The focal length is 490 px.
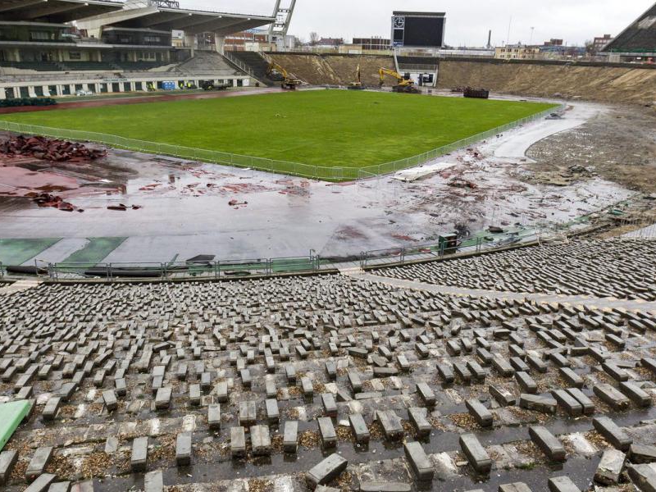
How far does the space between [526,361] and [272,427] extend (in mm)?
5136

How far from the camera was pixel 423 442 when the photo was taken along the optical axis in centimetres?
671

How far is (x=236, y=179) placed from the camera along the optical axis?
38.9 meters

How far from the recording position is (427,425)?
682 cm

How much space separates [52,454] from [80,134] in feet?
173

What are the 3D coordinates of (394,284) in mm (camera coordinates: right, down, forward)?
(2729, 1581, 19884)

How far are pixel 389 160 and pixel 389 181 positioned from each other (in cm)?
733

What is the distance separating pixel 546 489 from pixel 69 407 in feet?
25.1

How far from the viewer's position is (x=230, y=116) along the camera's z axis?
69.8m

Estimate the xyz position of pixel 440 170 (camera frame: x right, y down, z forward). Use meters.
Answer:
(9.79, -6.51, 42.21)

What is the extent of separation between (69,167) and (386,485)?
43.9 metres

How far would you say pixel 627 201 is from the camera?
3261cm

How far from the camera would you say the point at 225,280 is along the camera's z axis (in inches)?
847

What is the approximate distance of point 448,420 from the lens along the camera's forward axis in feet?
23.8

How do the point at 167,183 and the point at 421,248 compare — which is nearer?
the point at 421,248

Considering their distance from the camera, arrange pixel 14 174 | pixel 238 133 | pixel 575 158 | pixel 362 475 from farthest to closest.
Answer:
pixel 238 133, pixel 575 158, pixel 14 174, pixel 362 475

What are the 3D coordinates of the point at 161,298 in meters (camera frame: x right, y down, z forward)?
(-6.14, 1.92, 18.34)

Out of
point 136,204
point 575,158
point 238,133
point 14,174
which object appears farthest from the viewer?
point 238,133

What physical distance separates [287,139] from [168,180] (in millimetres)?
18092

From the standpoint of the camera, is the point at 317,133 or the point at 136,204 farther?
the point at 317,133

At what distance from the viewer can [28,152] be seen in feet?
151

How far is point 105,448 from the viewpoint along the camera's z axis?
22.5ft

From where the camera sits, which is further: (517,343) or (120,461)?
(517,343)
